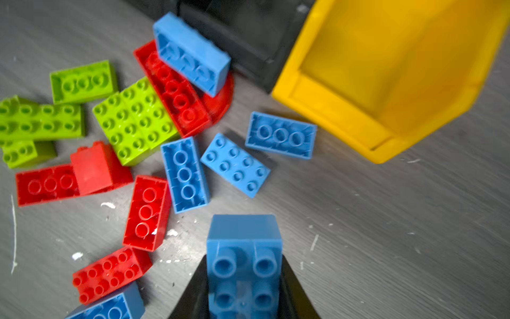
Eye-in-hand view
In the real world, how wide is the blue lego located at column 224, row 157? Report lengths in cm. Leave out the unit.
3.2
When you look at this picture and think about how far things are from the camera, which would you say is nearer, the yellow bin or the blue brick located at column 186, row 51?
blue brick
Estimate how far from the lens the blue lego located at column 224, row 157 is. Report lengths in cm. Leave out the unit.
17.7
